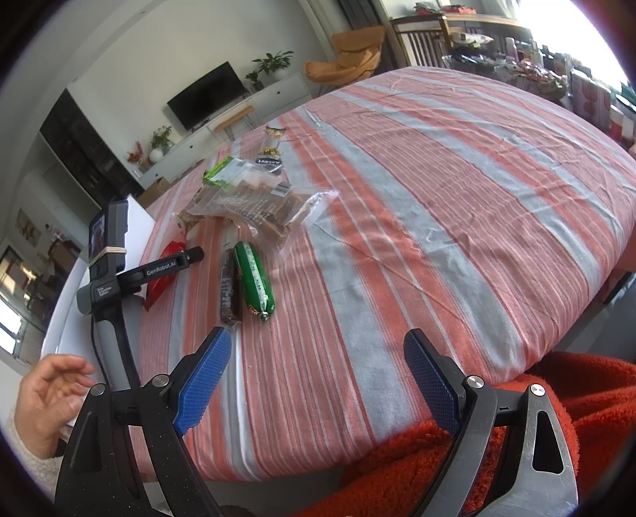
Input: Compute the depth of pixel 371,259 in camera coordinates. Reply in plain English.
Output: The range from the camera to pixel 371,259 is 193 mm.
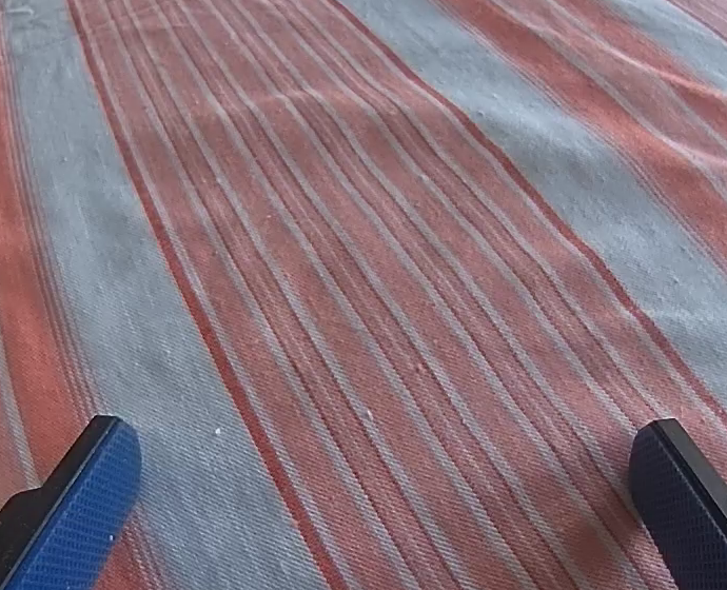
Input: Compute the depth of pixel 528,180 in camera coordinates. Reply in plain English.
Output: The range from the camera to pixel 528,180 is 156 mm.
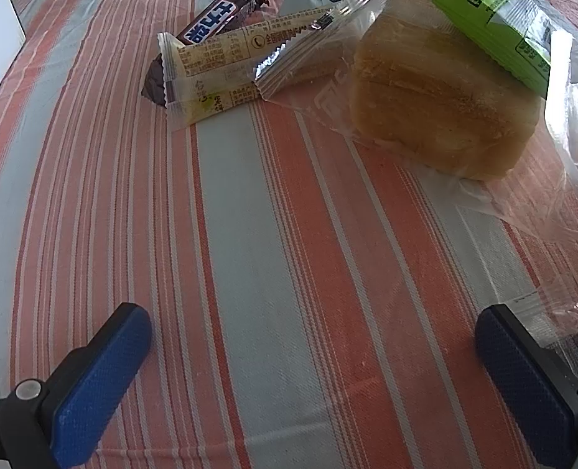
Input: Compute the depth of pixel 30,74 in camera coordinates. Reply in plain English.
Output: The range from the camera to pixel 30,74 is 205 mm.
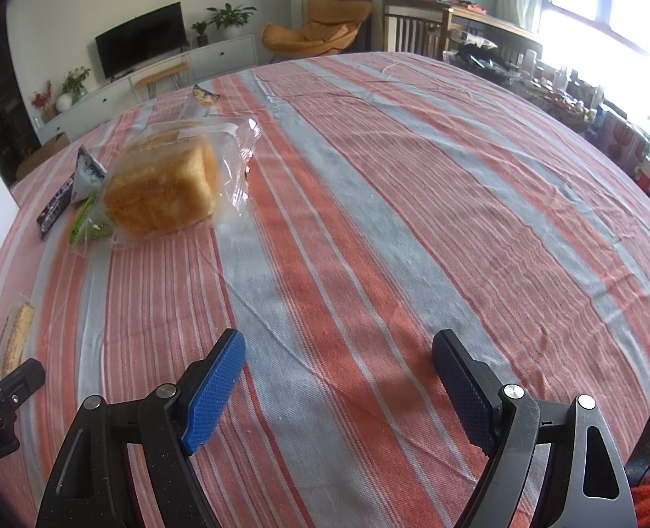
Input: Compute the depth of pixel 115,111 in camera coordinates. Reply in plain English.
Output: The range from the camera to pixel 115,111 is 1818 mm.
